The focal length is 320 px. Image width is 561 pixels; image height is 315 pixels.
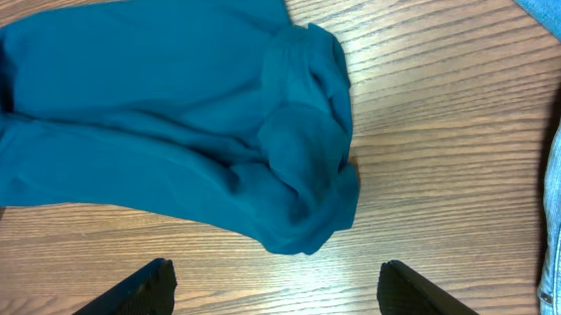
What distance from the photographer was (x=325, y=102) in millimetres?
286

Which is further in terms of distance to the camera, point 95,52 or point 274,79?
point 95,52

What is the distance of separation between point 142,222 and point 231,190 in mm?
156

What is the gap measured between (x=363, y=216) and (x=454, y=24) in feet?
0.646

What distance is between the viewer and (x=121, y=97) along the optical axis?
1.172ft

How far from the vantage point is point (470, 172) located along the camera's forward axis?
11.96 inches

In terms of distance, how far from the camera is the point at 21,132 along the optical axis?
0.378m

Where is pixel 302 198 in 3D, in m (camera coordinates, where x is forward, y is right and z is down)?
(0.287, 0.020, 0.037)

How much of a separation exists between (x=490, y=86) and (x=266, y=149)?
20.8 centimetres

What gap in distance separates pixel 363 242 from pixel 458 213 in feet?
0.316

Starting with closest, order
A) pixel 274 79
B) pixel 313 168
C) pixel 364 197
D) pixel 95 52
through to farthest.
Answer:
pixel 313 168 < pixel 274 79 < pixel 364 197 < pixel 95 52

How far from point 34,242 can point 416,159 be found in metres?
0.500

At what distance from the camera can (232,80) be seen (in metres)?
0.326

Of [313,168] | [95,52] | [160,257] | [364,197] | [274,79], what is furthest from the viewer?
[160,257]

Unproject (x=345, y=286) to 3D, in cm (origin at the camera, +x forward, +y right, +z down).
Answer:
(35.3, 7.1, 14.2)

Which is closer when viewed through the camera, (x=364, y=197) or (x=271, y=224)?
(x=271, y=224)

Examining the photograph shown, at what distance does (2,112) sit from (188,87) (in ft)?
0.779

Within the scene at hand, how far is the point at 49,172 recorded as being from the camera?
1.238 feet

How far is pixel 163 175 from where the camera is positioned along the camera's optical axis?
0.348 metres

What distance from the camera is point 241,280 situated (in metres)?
0.378

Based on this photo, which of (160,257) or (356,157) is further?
(160,257)

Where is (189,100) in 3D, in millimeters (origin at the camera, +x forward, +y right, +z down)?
(342, -97, -61)

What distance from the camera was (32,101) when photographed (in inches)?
14.89
